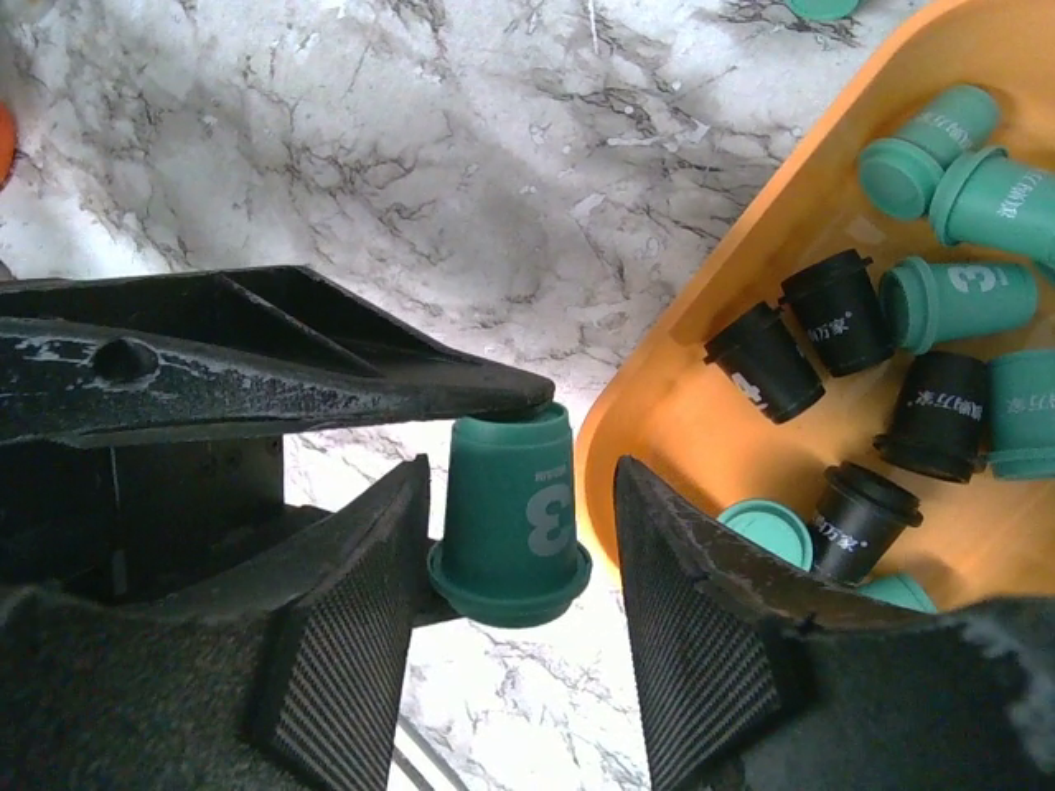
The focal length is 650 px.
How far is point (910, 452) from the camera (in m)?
0.230
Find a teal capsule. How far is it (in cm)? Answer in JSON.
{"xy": [513, 510], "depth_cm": 12.9}
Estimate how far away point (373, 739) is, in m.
0.096
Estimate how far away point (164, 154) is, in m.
0.414
